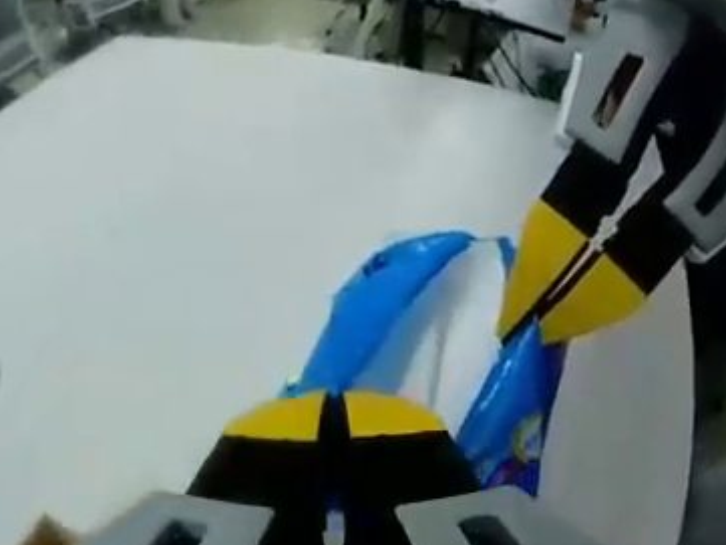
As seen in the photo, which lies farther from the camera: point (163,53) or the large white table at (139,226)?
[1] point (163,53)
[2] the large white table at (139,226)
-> 1
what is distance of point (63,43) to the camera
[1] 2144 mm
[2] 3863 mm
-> 1
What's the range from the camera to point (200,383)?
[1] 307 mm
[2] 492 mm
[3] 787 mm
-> 1
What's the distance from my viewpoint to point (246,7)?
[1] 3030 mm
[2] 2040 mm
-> 1
